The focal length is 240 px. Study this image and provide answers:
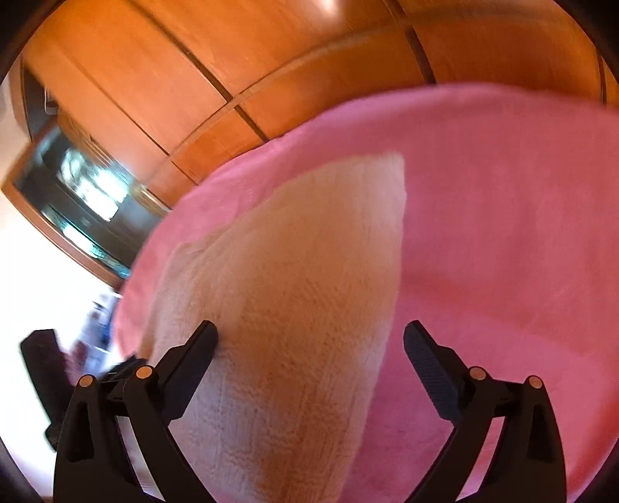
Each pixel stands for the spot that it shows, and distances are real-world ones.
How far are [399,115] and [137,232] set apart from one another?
3.06 metres

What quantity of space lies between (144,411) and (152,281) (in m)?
0.51

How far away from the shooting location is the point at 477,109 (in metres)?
0.19

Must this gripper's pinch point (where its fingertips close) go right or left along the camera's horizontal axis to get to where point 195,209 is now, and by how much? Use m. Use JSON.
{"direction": "left", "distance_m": 0.272}

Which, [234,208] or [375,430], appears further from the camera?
[234,208]

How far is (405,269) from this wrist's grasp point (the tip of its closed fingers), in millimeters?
76

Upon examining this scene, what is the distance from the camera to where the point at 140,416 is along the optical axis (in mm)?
44

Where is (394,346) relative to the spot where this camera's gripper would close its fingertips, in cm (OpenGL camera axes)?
(5.0, -1.7, -0.2)

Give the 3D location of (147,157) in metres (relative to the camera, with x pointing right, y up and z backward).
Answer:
(-0.602, 0.374, -0.683)

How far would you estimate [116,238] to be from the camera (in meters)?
2.19

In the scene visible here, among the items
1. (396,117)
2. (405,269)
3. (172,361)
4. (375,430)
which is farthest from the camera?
(396,117)

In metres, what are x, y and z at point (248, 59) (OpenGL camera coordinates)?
(-0.117, 0.379, -0.328)

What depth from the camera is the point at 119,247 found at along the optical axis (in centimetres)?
221.6

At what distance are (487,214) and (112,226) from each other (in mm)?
3255

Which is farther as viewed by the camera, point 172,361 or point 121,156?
point 121,156

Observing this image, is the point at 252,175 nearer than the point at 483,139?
No

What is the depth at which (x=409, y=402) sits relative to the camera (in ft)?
0.35

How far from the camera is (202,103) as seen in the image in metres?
0.45

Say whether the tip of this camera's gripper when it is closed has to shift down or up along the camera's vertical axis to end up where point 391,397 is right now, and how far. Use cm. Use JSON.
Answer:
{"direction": "down", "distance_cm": 4.3}

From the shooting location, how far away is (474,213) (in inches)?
5.66

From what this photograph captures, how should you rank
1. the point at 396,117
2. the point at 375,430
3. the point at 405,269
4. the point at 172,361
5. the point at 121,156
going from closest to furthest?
the point at 172,361, the point at 375,430, the point at 405,269, the point at 396,117, the point at 121,156

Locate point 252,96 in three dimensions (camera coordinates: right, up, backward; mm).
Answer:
(-118, 337, -410)

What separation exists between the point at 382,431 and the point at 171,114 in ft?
2.46

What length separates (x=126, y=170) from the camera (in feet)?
2.62

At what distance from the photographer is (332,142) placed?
0.31 m

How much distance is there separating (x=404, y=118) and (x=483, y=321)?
10.20 inches

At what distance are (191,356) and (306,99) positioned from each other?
458mm
